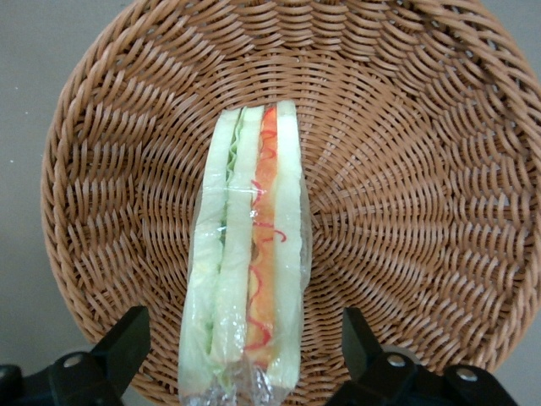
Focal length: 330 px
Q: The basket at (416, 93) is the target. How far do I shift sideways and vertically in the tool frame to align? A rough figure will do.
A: right by 10 cm / up by 11 cm
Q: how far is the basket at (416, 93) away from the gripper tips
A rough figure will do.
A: roughly 16 cm
